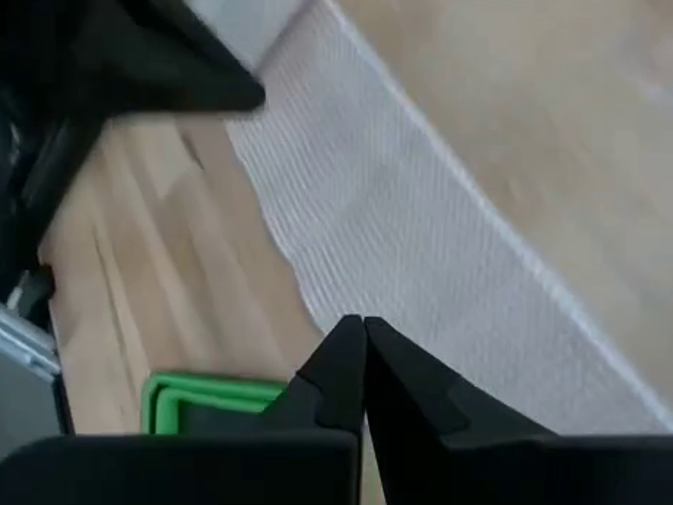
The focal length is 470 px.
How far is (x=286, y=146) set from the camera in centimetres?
19.9

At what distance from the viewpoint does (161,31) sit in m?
0.146

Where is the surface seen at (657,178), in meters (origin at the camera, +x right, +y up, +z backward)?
(0.078, 0.018, -0.118)

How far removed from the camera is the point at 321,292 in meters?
0.179

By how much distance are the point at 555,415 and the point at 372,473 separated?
0.205ft

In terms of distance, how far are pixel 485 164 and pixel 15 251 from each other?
352mm

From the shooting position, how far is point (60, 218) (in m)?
0.338

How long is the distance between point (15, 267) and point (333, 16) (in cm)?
31.3

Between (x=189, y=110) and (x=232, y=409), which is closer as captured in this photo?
(x=189, y=110)

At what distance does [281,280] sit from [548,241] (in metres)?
0.102

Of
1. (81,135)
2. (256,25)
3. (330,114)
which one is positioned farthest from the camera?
(81,135)

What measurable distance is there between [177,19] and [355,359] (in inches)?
4.86

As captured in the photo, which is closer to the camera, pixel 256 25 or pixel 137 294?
pixel 256 25

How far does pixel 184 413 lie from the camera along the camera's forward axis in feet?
0.688

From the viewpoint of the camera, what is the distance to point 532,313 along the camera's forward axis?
13.2 cm

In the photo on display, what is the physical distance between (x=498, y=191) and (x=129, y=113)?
0.117 meters

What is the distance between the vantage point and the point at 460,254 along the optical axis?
14.7 centimetres

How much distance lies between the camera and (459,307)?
145mm

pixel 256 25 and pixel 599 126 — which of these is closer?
pixel 599 126

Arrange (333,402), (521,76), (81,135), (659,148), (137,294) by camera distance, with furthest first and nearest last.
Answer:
1. (81,135)
2. (137,294)
3. (521,76)
4. (659,148)
5. (333,402)

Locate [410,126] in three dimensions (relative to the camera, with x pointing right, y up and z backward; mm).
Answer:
(25, 43, -163)

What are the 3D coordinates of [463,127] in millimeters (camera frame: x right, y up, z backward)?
(40, 39, -151)

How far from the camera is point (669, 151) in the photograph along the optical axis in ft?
0.384
